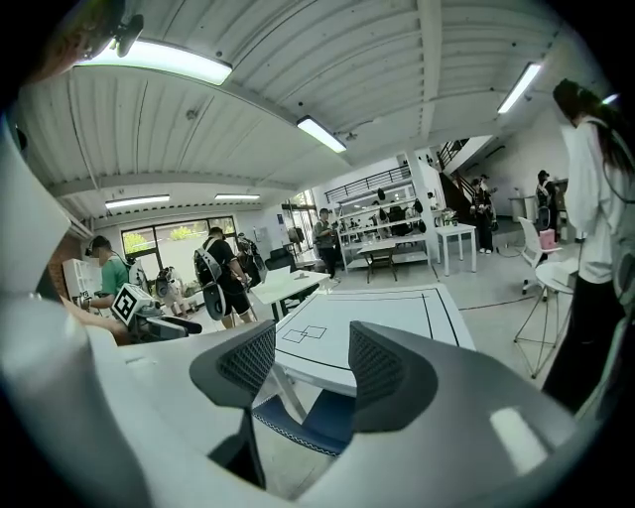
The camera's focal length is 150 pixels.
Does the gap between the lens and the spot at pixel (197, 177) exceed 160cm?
yes
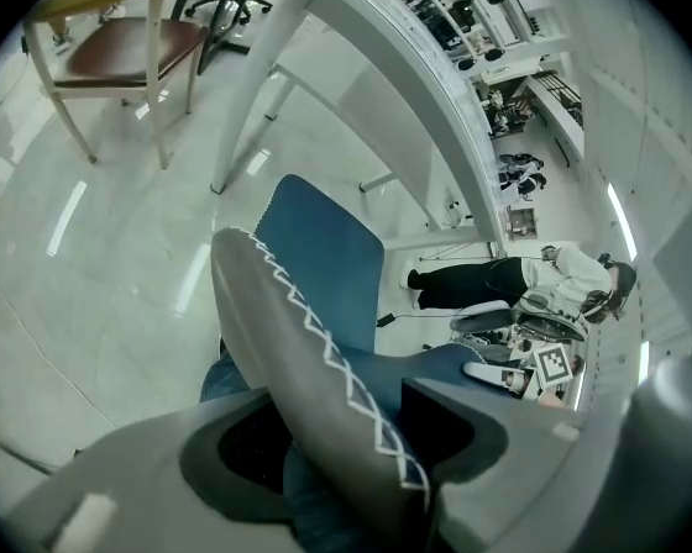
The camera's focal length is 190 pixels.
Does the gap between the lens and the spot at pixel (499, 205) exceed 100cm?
no
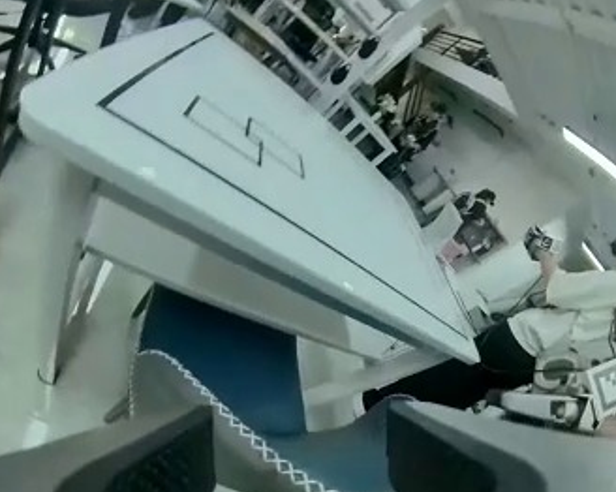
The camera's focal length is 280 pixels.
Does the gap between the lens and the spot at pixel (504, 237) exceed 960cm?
no
